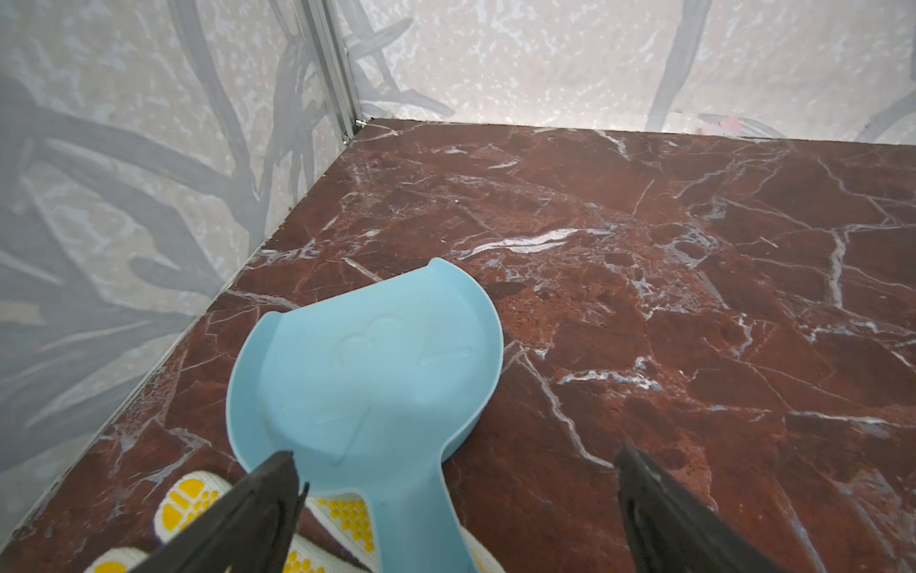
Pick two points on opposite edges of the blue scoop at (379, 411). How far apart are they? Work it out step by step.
Actual size: about 12.6 cm
Edges: (227, 393), (476, 423)
Size in the image = sqrt((476 - 227)^2 + (423 - 393)^2) = 251 px
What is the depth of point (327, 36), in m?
0.37
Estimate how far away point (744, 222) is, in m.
0.26
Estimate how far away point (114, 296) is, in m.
0.23
